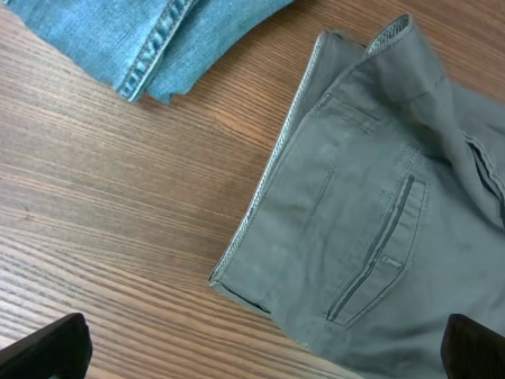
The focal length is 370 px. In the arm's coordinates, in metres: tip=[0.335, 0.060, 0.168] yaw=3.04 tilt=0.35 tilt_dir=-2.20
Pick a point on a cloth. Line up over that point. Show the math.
Cloth: pixel (438, 209)
Going straight down, the gripper lands at: (223, 210)
Gap right in the image ≈ 0.174 m
Gap up in the image ≈ -0.002 m
Image right, in the arm's axes = (cos(yaw), sin(yaw)) = (cos(3.04), sin(3.04)) = (-0.995, 0.101)
Image up, in the arm's axes = (-sin(yaw), cos(yaw)) = (-0.101, -0.995)
Move = gap right * image right + gap up * image up = 0.174 * (-0.995, 0.101) + (-0.002) * (-0.101, -0.995) = (-0.173, 0.020) m
Goal = tip + move = (0.335, 0.060) + (-0.173, 0.020) = (0.162, 0.080) m
Length of the move = sqrt((-0.173)^2 + 0.020^2) = 0.174 m
Lined up before the move (within 0.02 m)? 0.174 >= 0.02, so no
